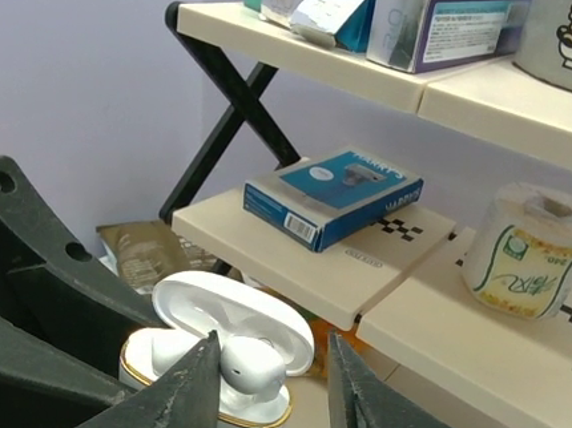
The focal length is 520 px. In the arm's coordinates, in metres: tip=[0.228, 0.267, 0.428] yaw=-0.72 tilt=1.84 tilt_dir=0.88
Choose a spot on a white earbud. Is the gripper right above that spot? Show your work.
White earbud: pixel (253, 366)
Going straight down, the gripper lands at: (271, 358)
Offset right in the picture ~ -0.006 m
Offset up in the picture ~ -0.004 m
Picture right, in the arm's axes = (cos(yaw), sin(yaw)) = (cos(-0.72), sin(-0.72)) = (0.752, -0.659)
Picture up, in the arm's axes = (-sin(yaw), cos(yaw)) = (0.659, 0.752)
Move = offset right * picture right + offset up * picture up = -0.006 * (0.752, -0.659) + (-0.004) * (0.659, 0.752) = (-0.007, 0.001) m
New position = tip + move = (0.228, 0.267) + (-0.007, 0.001) = (0.221, 0.268) m
Length of the move = sqrt((-0.007)**2 + 0.001**2) = 0.007 m
Lined up (within 0.02 m)? 0.007 < 0.02, so yes
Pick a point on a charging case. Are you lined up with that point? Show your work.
Charging case: pixel (200, 303)
Going straight down, the gripper lands at: (271, 358)
Offset right in the picture ~ -0.023 m
Offset up in the picture ~ 0.017 m
Picture right, in the arm's axes = (cos(yaw), sin(yaw)) = (cos(-0.72), sin(-0.72)) = (0.752, -0.659)
Picture up, in the arm's axes = (-sin(yaw), cos(yaw)) = (0.659, 0.752)
Move = offset right * picture right + offset up * picture up = -0.023 * (0.752, -0.659) + 0.017 * (0.659, 0.752) = (-0.006, 0.028) m
New position = tip + move = (0.228, 0.267) + (-0.006, 0.028) = (0.222, 0.295) m
Length of the move = sqrt((-0.006)**2 + 0.028**2) = 0.029 m
Lined up (within 0.02 m)? 0.029 >= 0.02, so no
